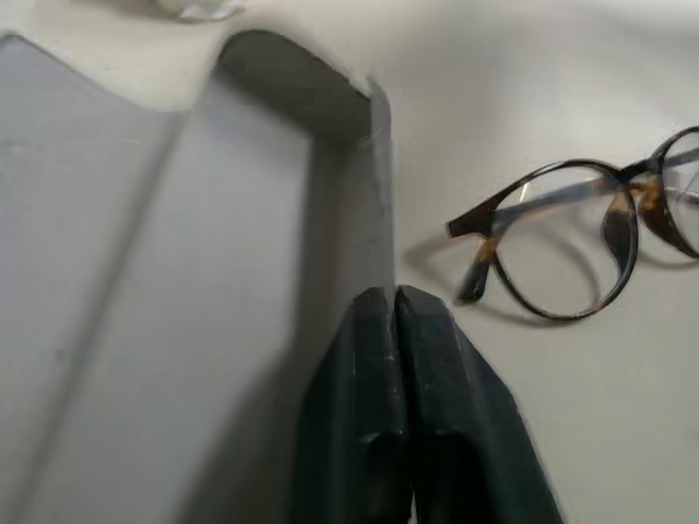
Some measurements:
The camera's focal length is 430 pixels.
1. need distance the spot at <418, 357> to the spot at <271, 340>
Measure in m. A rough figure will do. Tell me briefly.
About 0.04 meters apart.
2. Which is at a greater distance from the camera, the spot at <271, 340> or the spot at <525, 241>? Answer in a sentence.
That would be the spot at <525, 241>.
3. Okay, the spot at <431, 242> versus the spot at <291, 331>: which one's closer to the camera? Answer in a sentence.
That would be the spot at <291, 331>.
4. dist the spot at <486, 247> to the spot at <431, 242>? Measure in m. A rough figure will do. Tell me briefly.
Just about 0.02 meters.
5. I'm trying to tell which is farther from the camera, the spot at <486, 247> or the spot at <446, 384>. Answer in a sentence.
The spot at <486, 247> is further.
